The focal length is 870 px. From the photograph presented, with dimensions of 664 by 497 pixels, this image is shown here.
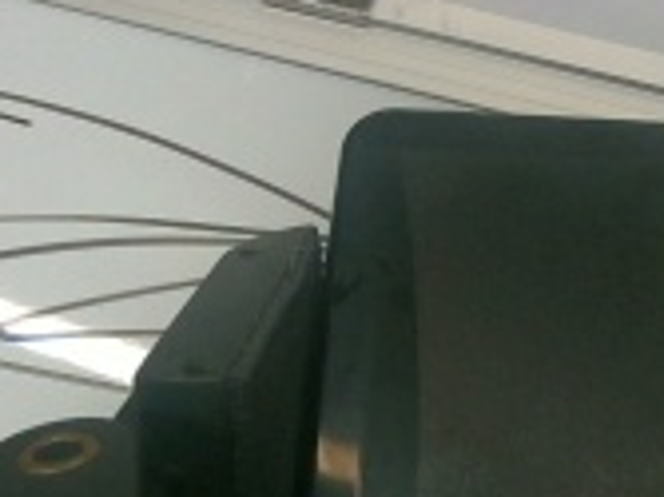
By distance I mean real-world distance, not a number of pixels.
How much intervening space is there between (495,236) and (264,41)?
0.07 meters

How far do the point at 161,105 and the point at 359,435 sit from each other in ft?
0.26

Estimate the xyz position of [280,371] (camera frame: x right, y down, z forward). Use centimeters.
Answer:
(-0.4, 1.1, 7.9)

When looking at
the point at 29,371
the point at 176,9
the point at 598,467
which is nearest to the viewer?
the point at 598,467

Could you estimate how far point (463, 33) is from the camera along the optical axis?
138mm

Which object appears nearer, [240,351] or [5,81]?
[240,351]

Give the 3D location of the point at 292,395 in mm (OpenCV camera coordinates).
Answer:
(-3, 14, 82)

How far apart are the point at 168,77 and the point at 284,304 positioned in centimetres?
7.3

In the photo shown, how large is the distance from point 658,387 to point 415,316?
0.02 metres

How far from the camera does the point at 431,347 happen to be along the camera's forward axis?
81 mm

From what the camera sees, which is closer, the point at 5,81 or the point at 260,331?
the point at 260,331

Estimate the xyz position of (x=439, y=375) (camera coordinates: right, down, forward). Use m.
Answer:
(0.010, 0.012, 0.080)

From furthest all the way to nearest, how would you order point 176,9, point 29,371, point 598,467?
1. point 176,9
2. point 29,371
3. point 598,467

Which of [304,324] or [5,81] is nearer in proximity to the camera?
[304,324]

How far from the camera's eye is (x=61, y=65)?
149mm

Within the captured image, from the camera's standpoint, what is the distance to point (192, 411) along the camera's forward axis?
2.73 inches

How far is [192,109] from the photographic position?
142mm

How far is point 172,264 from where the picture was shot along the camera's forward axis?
0.426ft

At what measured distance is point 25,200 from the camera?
0.453ft

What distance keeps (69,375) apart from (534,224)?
2.78 inches

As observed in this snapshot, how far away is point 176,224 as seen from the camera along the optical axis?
13.3cm

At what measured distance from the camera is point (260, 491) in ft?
0.24

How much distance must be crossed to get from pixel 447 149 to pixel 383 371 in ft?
0.08
